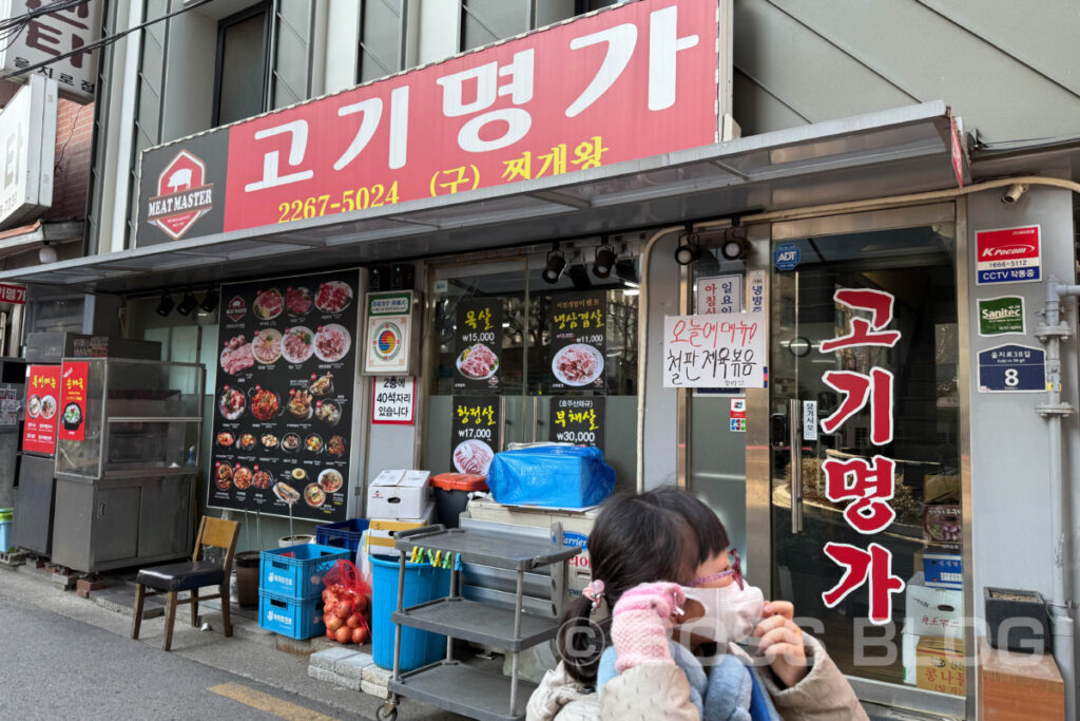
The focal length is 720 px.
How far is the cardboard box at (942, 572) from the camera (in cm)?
468.0
